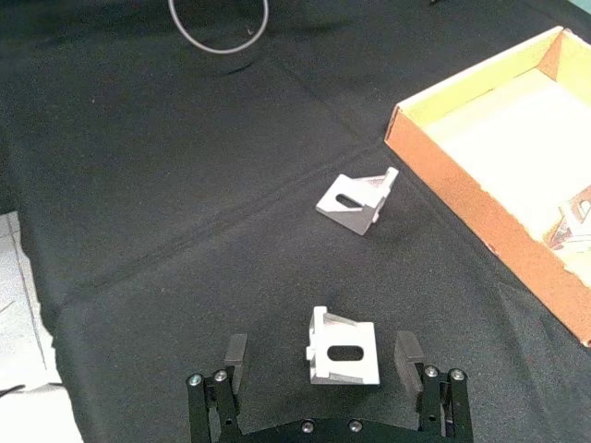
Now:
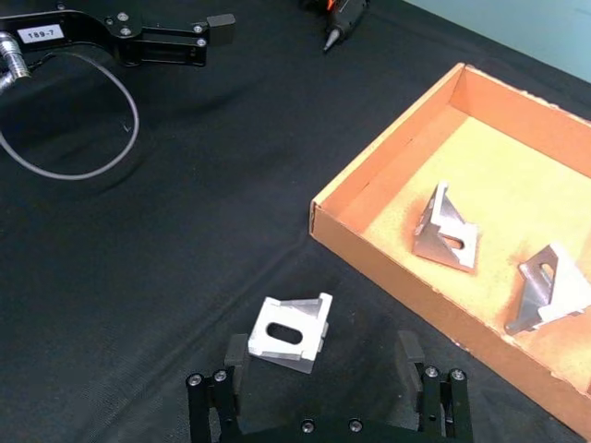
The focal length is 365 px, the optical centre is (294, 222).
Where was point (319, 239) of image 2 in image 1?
[392, 146]
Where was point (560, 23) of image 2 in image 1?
out of view
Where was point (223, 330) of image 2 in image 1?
[301, 190]
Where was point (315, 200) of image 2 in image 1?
[399, 105]
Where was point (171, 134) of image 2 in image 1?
[284, 44]
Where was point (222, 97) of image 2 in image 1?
[332, 24]
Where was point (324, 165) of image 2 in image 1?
[409, 94]
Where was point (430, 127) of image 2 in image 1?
[513, 84]
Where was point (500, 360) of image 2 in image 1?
[523, 260]
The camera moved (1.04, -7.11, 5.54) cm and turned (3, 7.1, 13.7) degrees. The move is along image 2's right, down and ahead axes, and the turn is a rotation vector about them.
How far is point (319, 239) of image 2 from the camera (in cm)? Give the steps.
Same point in image 1: (392, 146)
Lens distortion: small
Without the rotation = (392, 146) rotated by (-3, -7.1, -13.7) degrees = (327, 152)
Disparity in y = 152 - 239 = -87 px
Pixels from centre = 152 - 222 = -70 px
Depth = (focal length * move down - pixels from centre * move ahead) / disparity = (365 * (-7.11) - (-70) * 5.54) / (-87) = (-2595.15 - (-387.8)) / (-87) = -2207.35 / (-87) = 25.4 cm
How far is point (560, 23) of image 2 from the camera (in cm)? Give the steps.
Same point in image 1: out of view, so can't triangulate
Estimated depth: about 57.6 cm
